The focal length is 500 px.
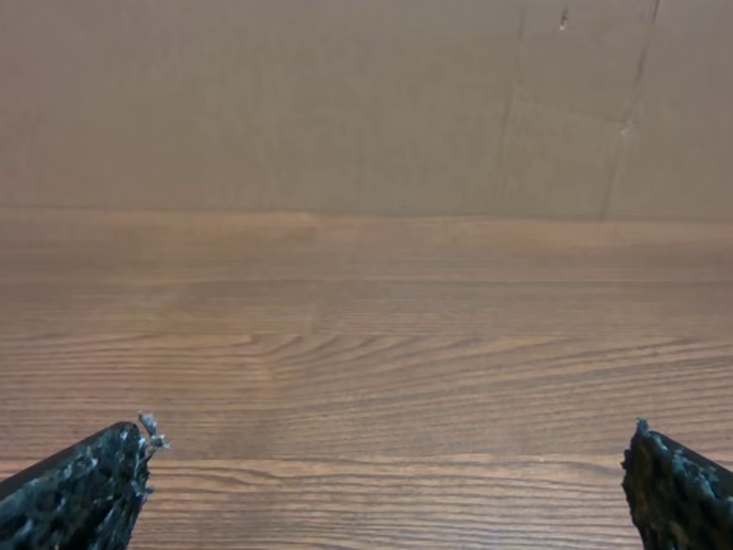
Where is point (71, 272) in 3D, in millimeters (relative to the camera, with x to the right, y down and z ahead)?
(-285, -2, 493)

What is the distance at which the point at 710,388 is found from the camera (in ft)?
1.15

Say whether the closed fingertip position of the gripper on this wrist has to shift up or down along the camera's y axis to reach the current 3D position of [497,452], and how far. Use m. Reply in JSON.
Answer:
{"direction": "down", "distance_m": 0.077}

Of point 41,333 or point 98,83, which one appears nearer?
point 41,333

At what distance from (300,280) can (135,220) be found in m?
0.25

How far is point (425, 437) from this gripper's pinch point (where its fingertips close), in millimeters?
233

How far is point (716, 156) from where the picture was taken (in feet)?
1.93

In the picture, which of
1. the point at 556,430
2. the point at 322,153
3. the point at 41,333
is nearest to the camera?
the point at 556,430

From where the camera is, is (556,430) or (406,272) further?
(406,272)

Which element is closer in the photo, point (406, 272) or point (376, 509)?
point (376, 509)

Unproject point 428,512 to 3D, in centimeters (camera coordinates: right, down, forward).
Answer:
(3.4, 13.0, 26.9)

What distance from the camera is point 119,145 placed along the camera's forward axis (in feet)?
1.96

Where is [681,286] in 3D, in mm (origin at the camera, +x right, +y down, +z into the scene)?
(316, 11, 478)

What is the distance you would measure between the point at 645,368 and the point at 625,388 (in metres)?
0.03

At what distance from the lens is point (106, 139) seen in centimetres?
59.4

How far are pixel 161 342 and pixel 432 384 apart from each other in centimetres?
21.5

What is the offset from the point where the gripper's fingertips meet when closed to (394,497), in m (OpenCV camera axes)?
(0.012, 0.091, 0.182)

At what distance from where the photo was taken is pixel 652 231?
23.19 inches

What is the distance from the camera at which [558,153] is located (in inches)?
23.32

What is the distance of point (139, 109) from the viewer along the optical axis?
575mm

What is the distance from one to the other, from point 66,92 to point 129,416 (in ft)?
1.38

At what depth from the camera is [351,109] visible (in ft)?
1.88

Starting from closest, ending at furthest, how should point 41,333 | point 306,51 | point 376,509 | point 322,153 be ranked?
point 376,509
point 41,333
point 306,51
point 322,153

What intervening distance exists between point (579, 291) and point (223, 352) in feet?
1.08

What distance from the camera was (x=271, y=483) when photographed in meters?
0.29

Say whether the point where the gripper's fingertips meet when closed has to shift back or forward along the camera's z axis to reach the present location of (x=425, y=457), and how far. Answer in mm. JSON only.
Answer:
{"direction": "forward", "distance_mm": 206}

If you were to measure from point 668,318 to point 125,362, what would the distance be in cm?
45.2
